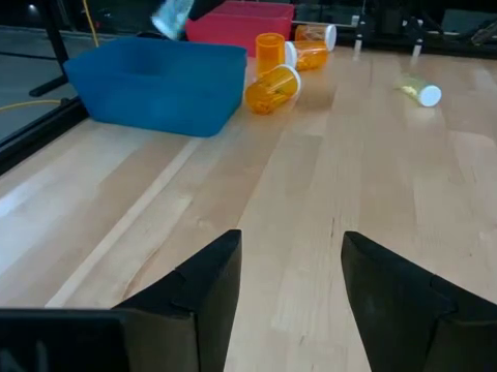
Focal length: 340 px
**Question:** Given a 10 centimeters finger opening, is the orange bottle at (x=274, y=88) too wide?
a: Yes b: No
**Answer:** b

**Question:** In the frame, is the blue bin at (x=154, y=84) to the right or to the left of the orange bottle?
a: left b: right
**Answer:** a

